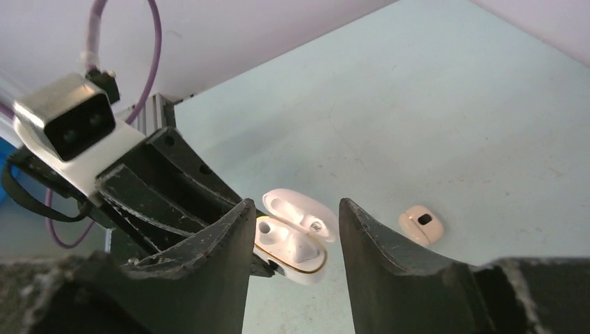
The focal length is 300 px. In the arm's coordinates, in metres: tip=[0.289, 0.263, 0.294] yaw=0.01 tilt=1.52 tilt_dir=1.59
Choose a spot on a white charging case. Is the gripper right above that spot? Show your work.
White charging case: at (300, 225)
Spot straight below the gripper: (312, 233)
Gap right in the picture: about -0.007 m
Gap up in the picture: about 0.005 m
Picture right, in the arm's axes = (cos(yaw), sin(yaw)) = (cos(0.01), sin(0.01)) = (1.000, 0.010)
Picture up, in the arm's axes = (-sin(yaw), cos(yaw)) = (-0.010, 1.000)
Move = gap right * picture right + gap up * picture up = -0.007 * (1.000, 0.010) + 0.005 * (-0.010, 1.000) = (-0.007, 0.005) m
New position = tip + move = (0.289, 0.263) + (-0.007, 0.005) = (0.282, 0.268) m
Distance to move = sqrt((-0.007)^2 + 0.005^2) = 0.009 m
Lined up (within 0.02 m)? 0.009 < 0.02, so yes
